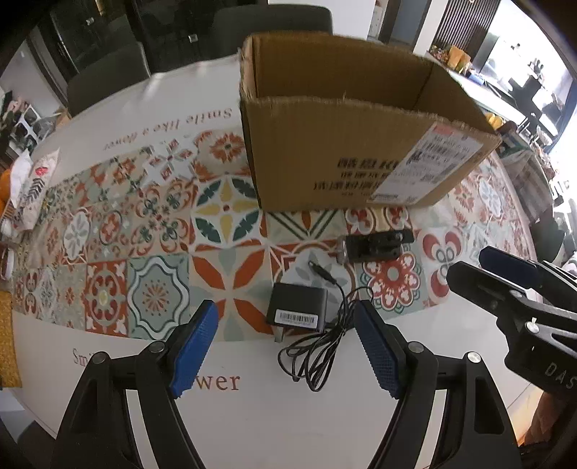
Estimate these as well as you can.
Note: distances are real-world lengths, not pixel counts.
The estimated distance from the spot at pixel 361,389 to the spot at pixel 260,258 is 7.2 inches.
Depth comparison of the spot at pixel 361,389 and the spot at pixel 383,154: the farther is the spot at pixel 361,389.
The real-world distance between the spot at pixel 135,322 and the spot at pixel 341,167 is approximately 10.9 inches.
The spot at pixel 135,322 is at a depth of 8.2 inches.
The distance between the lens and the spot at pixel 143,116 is 12.5 inches.
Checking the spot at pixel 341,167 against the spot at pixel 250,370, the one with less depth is the spot at pixel 341,167.
